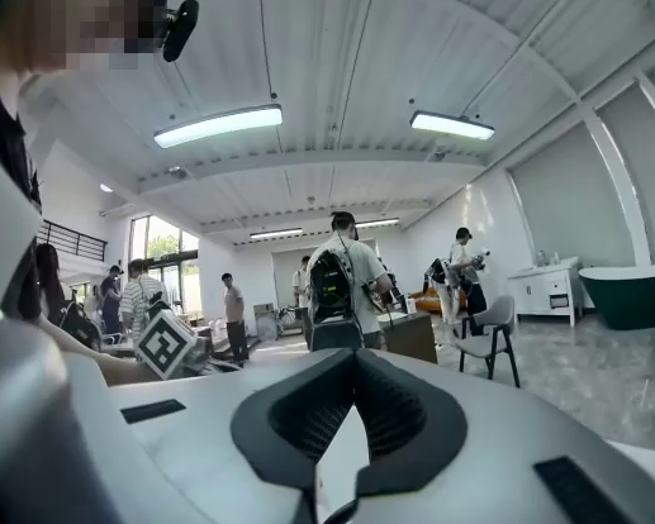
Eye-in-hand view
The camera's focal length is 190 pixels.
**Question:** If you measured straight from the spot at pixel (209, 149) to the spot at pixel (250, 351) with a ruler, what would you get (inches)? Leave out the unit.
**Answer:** 157.7

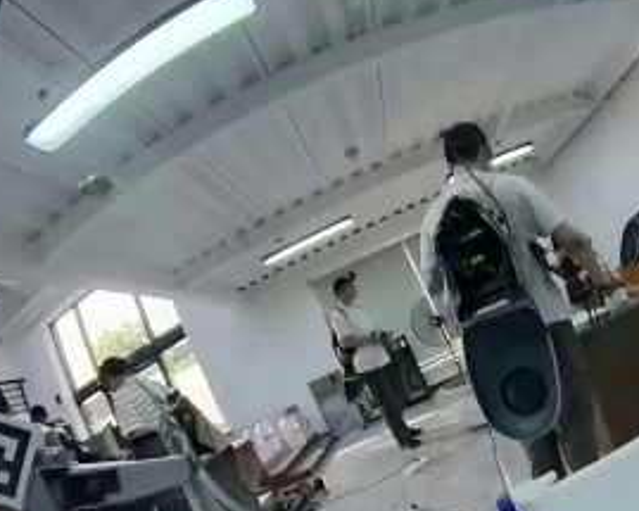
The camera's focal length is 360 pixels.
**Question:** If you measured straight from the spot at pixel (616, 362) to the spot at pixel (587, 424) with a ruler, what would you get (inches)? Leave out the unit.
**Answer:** 11.3

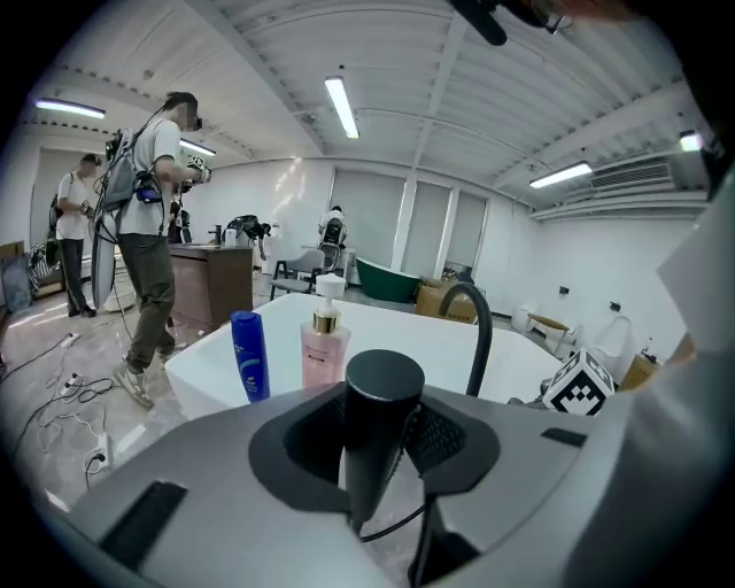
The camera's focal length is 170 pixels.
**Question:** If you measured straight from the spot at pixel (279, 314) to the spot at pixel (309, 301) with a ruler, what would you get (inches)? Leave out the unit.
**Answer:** 8.7

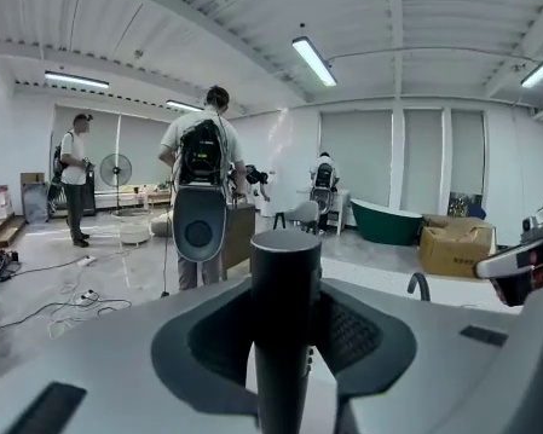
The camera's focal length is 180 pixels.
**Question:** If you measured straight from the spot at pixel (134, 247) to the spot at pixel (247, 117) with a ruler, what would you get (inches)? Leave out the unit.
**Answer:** 162.8

